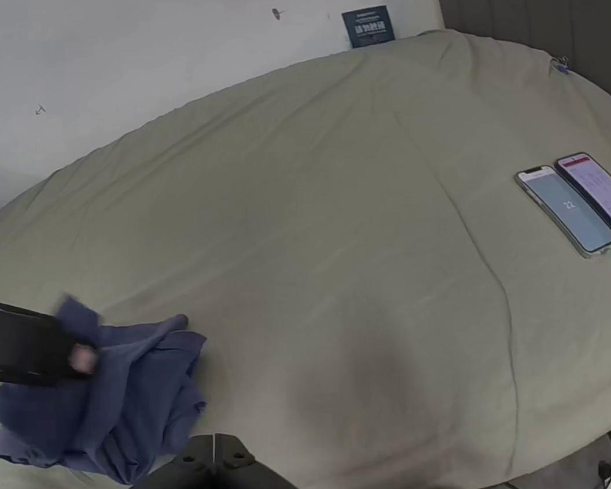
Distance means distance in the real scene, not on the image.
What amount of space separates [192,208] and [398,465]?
428mm

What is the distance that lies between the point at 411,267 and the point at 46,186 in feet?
4.07

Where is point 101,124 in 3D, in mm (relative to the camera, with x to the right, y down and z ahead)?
(-771, -518, 1093)

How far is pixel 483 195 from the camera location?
0.37m

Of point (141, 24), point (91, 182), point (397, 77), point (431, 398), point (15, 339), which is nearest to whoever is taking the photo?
point (15, 339)

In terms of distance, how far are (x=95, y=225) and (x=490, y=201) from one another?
25.20 inches

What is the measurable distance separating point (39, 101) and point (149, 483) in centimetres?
148.6

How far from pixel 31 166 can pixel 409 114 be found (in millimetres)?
1491

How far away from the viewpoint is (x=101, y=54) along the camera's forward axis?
930mm

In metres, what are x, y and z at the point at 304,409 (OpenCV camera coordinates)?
(0.004, 0.128, 0.238)

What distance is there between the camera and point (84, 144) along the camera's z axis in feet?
3.67

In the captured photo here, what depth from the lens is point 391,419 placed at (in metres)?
0.22

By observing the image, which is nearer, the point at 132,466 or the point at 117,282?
the point at 132,466

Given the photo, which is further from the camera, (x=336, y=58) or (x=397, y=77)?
(x=336, y=58)

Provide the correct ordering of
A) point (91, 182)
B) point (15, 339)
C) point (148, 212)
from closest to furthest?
point (15, 339)
point (148, 212)
point (91, 182)

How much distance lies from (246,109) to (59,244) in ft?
1.71

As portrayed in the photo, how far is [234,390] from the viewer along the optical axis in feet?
0.84

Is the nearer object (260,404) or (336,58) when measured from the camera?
(260,404)

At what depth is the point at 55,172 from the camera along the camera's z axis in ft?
3.45

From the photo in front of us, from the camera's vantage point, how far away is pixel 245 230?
41.0cm

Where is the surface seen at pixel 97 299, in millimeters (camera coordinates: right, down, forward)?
(-283, 70, 381)

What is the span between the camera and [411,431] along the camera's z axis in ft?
0.70

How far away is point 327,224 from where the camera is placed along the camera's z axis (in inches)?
15.15
